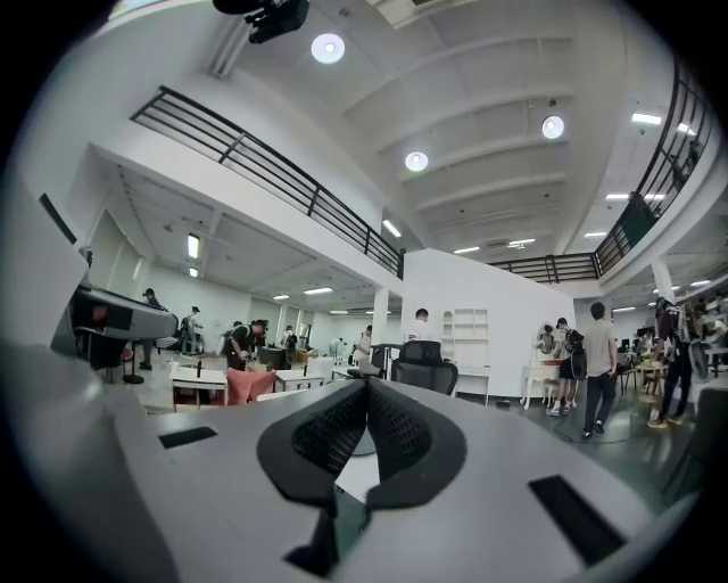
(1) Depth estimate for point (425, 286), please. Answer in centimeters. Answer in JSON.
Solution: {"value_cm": 465.2}
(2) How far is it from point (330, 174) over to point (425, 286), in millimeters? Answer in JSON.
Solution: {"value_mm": 3800}
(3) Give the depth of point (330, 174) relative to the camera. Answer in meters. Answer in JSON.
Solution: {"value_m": 3.613}
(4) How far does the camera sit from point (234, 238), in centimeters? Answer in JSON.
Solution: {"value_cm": 301.1}
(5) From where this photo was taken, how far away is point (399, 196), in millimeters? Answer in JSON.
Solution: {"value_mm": 5572}
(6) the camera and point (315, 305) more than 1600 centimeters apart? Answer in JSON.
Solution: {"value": false}
